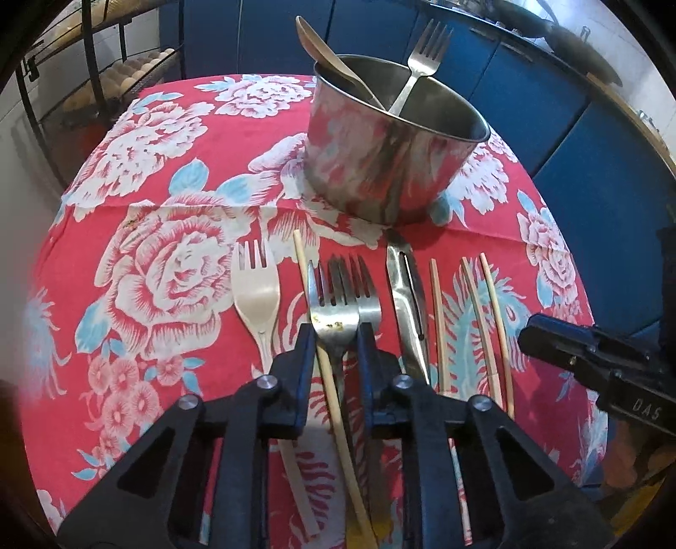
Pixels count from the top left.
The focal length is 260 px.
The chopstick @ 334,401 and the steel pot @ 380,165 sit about 12.7 cm from each other.
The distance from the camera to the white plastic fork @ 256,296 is 13.1 cm.
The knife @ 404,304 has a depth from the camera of 14.5 cm.
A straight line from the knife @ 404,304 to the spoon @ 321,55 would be 16.1 cm long.
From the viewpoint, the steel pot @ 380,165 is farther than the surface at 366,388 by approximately 5.4 cm.
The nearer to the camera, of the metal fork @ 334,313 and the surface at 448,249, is the metal fork @ 334,313.
